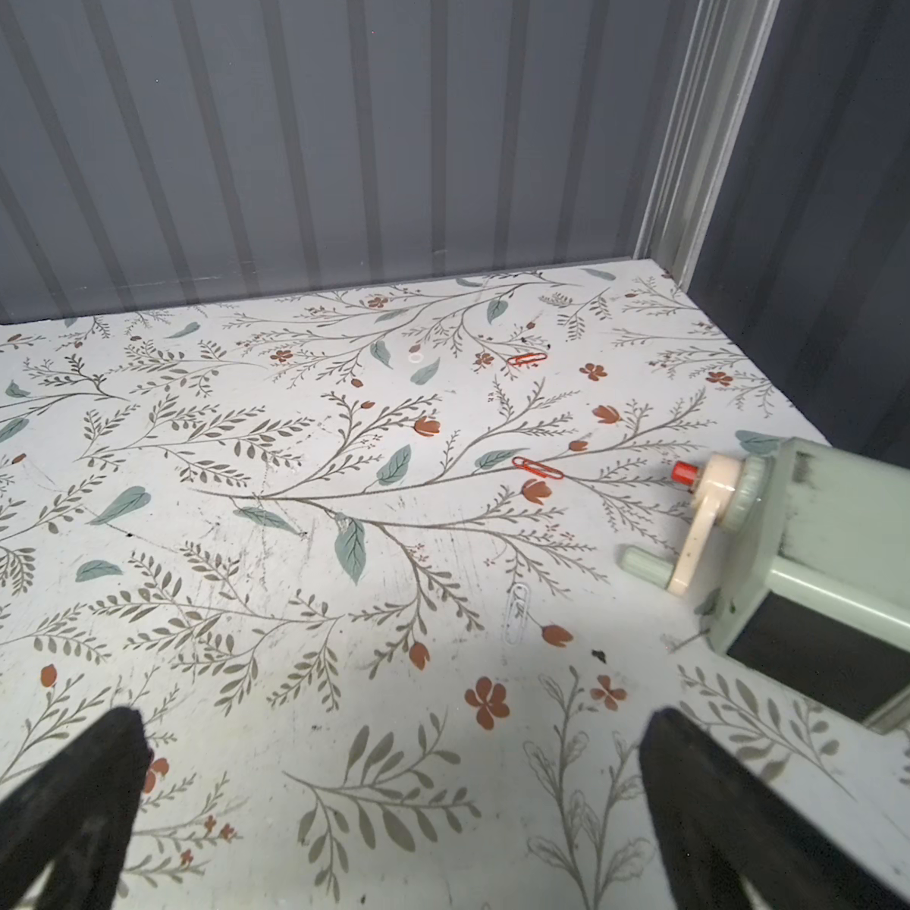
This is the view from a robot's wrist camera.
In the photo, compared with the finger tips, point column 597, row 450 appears higher.
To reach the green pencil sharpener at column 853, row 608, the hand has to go right.
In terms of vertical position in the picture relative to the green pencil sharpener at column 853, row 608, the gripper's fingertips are further down.
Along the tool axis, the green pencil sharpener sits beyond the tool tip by 58 millimeters.
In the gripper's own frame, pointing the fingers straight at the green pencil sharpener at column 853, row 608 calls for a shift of 139 millimeters to the right and 24 millimeters down.
